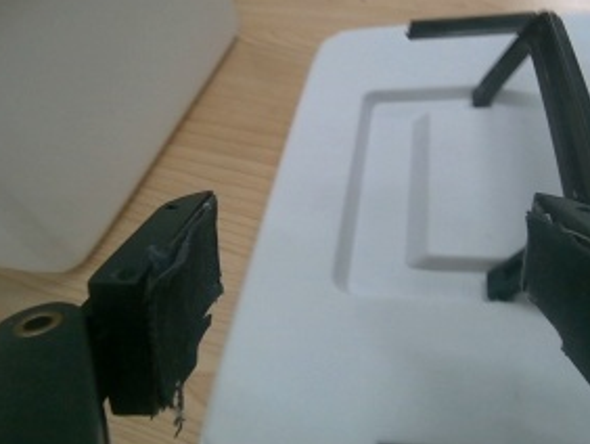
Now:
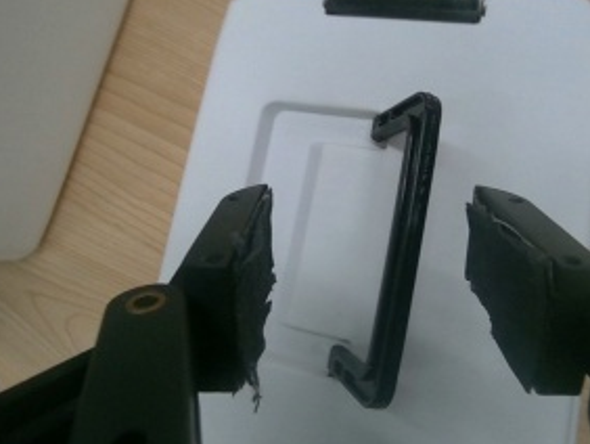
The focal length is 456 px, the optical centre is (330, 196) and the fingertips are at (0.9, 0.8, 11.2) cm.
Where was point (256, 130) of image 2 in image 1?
[359, 112]
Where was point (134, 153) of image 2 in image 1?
[211, 173]
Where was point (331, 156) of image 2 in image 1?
[438, 121]
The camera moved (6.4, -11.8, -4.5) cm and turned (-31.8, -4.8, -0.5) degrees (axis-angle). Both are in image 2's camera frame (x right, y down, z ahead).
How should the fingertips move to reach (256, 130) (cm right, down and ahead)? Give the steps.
Match in image 1: (359, 112)
Lens distortion: small
With the camera's turn undone = (359, 112) rotated by (31.8, 4.8, 0.5) degrees = (417, -221)
Parallax in y = -221 − 130 = -351 px
Pixels from centre = -221 − 196 = -417 px
Depth = (focal length × move down − pixels from centre × move ahead) ÷ parallax = (456 × (-11.8) − (-417) × (-4.5)) ÷ (-351) = (-5380.8 − 1876.5) ÷ (-351) = -7257.3 ÷ (-351) = 20.7 cm
Right of the camera = (x − centre x) × depth ÷ focal length = (256 − 330) × 20.7 ÷ 456 = -3.4 cm
Down from the camera = (y − centre y) × depth ÷ focal length = (130 − 196) × 20.7 ÷ 456 = -3.0 cm
Offset = (right, down, depth) − fingertips = (-3.4, -3.0, 20.7) − (0.9, 0.8, 11.2) = (-4.3, -3.8, 9.5) cm
If I closed now, would that point be between the fingertips? no
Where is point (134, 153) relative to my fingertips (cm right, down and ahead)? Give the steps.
Match in image 1: (211, 173)
Lens distortion: small
With the camera's turn undone = (211, 173) rotated by (31.8, 4.8, 0.5) degrees = (233, -117)
Parallax in y = -117 − 153 = -270 px
Pixels from centre = -117 − 196 = -313 px
Depth = (focal length × move down − pixels from centre × move ahead) ÷ parallax = (456 × (-11.8) − (-313) × (-4.5)) ÷ (-270) = (-5380.8 − 1408.5) ÷ (-270) = -6789.3 ÷ (-270) = 25.1 cm
Right of the camera = (x − centre x) × depth ÷ focal length = (134 − 330) × 25.1 ÷ 456 = -10.8 cm
Down from the camera = (y − centre y) × depth ÷ focal length = (153 − 196) × 25.1 ÷ 456 = -2.4 cm
Offset = (right, down, depth) − fingertips = (-10.8, -2.4, 25.1) − (0.9, 0.8, 11.2) = (-11.7, -3.2, 13.9) cm
If I closed now, would that point be between the fingertips? no
